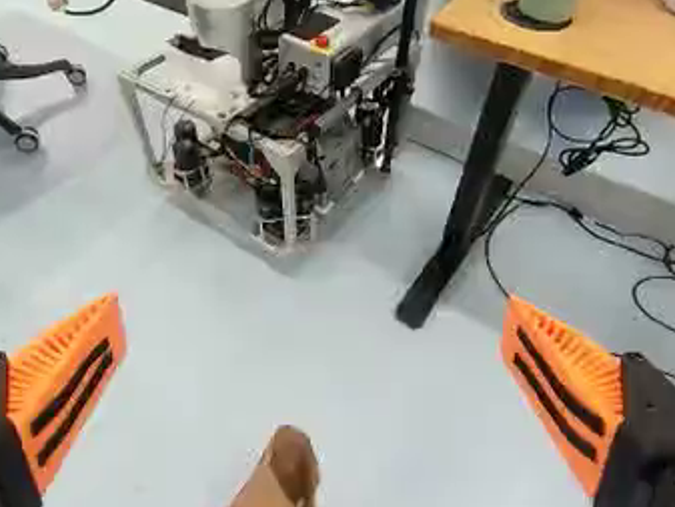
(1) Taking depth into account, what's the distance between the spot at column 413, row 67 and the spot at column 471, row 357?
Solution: Roughly 71 cm in a straight line.
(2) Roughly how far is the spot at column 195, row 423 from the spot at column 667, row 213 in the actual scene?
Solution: I get 123 cm.
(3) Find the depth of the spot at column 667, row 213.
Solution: Somewhere near 124 cm.
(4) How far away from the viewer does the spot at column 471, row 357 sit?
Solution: Close to 108 cm.
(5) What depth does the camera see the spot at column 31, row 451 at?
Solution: The spot at column 31, row 451 sits about 12 cm away.
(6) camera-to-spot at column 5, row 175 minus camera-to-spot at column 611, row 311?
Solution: About 22 cm.
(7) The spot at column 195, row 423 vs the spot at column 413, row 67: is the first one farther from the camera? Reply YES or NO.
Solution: NO
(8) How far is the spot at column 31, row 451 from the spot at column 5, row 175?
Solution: Just about 161 cm.
